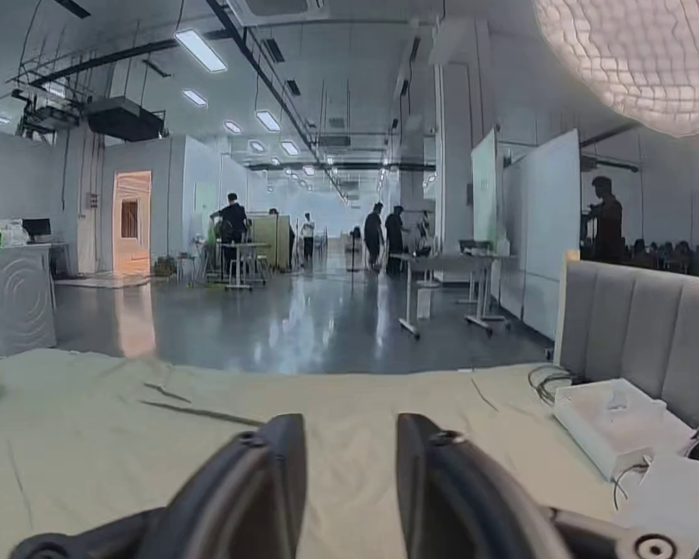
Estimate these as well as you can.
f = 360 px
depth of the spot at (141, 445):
0.600 meters.
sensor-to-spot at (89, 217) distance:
6.373 meters.
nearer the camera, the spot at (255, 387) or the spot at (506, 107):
The spot at (255, 387).
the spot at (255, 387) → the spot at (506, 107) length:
7.038 meters.
